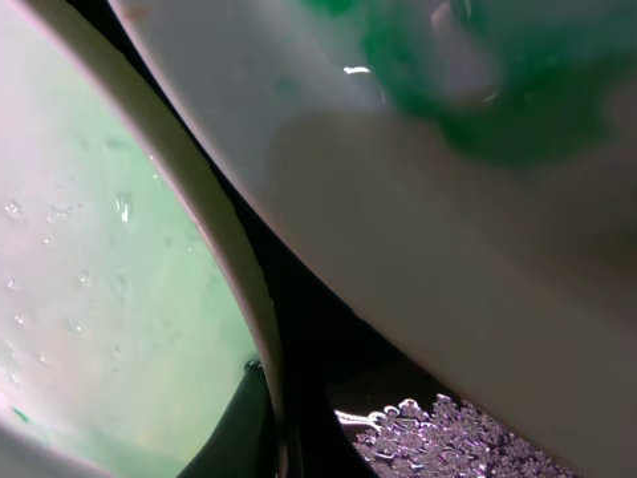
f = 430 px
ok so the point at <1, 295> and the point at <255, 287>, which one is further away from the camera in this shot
The point at <1, 295>.
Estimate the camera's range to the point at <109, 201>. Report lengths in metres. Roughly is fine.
About 0.09 meters.
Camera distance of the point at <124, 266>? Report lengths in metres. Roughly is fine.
About 0.10 meters.
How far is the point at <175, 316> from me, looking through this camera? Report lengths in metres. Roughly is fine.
About 0.10 meters.
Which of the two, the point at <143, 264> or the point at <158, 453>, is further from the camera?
The point at <158, 453>.
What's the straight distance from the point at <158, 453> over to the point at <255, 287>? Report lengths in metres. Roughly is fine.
About 0.08 meters.
